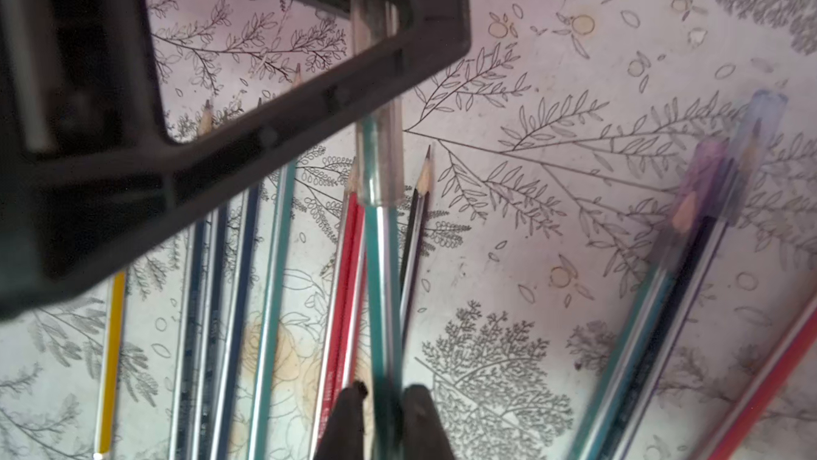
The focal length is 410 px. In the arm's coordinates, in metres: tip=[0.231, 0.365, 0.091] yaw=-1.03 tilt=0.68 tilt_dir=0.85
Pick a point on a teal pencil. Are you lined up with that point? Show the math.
Teal pencil: pixel (380, 278)
Where the gripper would land if lowered straight down: (382, 416)
Gap right in the picture ≈ 0.001 m
Gap up in the picture ≈ 0.029 m
Picture right, in the arm's axes = (cos(yaw), sin(yaw)) = (cos(-1.03), sin(-1.03)) = (0.515, -0.857)
Picture up, in the arm's axes = (-sin(yaw), cos(yaw)) = (0.857, 0.515)
Move = gap right · picture right + gap up · picture up = 0.001 · (0.515, -0.857) + 0.029 · (0.857, 0.515) = (0.025, 0.014) m
Goal = tip + move = (0.231, 0.365) + (0.025, 0.014) = (0.256, 0.379) m
Distance to move = √(0.025² + 0.014²) = 0.029 m
Lined up (within 0.02 m)? 0.029 ≥ 0.02, so no
